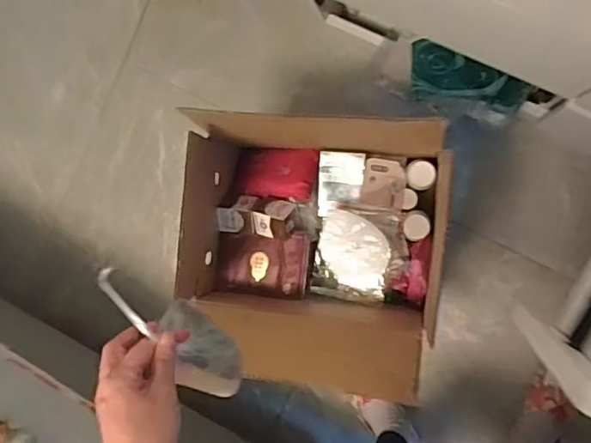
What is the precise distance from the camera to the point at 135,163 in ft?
3.772

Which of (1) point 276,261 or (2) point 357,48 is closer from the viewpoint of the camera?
(1) point 276,261

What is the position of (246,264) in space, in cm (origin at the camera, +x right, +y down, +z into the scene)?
(-8.2, 7.3, 95.2)

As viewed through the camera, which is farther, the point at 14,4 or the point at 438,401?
the point at 14,4

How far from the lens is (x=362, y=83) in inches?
42.66

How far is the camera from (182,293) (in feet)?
2.507

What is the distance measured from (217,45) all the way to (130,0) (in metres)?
0.196

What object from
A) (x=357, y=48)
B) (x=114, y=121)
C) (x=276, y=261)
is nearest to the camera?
(x=276, y=261)

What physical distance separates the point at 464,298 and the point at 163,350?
737mm

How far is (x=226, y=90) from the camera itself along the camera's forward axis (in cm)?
113.3

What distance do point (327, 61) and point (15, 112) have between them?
25.87 inches

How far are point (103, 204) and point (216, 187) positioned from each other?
36.3cm

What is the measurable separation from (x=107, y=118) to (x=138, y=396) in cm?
87.5

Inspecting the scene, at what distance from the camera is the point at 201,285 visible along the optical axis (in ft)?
2.865

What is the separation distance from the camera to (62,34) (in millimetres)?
1153

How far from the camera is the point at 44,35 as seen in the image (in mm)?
1159

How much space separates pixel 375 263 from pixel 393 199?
115 millimetres

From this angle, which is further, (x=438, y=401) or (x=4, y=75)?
(x=4, y=75)

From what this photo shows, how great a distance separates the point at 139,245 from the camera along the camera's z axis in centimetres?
116.1

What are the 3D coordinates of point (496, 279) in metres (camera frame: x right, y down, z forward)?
(0.363, 0.105, 1.024)

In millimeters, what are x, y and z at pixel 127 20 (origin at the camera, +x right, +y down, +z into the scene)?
(-333, -399, 1121)

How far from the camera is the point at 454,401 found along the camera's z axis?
104.7 centimetres

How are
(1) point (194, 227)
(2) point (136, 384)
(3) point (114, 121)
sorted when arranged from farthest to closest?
(3) point (114, 121)
(1) point (194, 227)
(2) point (136, 384)
